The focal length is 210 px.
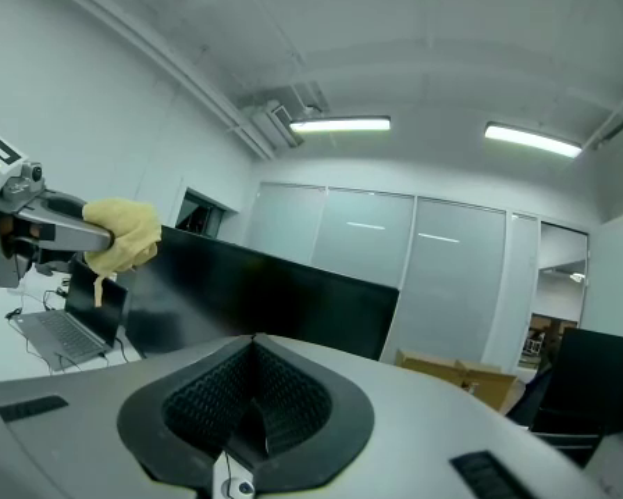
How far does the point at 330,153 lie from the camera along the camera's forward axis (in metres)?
3.087

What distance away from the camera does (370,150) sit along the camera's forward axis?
290.0 cm

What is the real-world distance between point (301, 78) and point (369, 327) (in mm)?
3074

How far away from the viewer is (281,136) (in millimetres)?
3024

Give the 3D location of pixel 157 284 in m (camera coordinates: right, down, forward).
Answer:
(-0.361, 0.092, 0.415)

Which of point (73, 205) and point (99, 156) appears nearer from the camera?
point (73, 205)

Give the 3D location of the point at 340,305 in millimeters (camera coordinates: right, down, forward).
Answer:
(35, 67, 256)

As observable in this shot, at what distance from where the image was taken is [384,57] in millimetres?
1841

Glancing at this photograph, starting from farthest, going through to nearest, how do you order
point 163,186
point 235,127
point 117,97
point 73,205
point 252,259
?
point 235,127 > point 163,186 > point 117,97 > point 252,259 > point 73,205

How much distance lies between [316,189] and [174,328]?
9.620ft

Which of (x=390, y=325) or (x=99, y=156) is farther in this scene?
(x=99, y=156)

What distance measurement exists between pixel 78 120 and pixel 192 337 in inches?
92.36

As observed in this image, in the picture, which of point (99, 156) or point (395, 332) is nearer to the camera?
point (99, 156)

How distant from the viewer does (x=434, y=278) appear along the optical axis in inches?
96.98

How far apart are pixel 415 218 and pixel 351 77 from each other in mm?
2025

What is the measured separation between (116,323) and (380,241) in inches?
106.93

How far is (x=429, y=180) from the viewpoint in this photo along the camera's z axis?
261.1 cm

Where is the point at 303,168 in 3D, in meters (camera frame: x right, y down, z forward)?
(-0.089, -1.270, 3.190)

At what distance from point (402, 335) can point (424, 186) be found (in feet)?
6.092

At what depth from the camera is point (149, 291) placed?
0.429 metres

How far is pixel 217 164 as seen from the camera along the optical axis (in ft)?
8.993

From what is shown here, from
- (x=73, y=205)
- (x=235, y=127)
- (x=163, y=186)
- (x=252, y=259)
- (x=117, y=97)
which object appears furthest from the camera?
(x=235, y=127)

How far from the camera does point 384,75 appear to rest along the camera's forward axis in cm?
220.6
